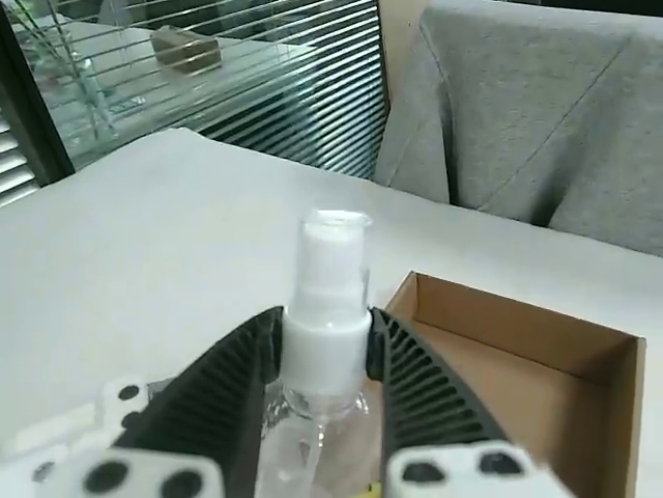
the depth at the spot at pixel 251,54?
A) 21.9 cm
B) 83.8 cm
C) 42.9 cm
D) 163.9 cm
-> B) 83.8 cm
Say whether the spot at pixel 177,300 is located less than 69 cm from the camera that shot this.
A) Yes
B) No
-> A) Yes
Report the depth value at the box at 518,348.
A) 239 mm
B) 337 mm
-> B) 337 mm
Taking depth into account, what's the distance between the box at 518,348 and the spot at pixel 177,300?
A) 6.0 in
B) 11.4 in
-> B) 11.4 in
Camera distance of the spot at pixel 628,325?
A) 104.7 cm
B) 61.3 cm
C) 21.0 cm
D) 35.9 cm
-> D) 35.9 cm
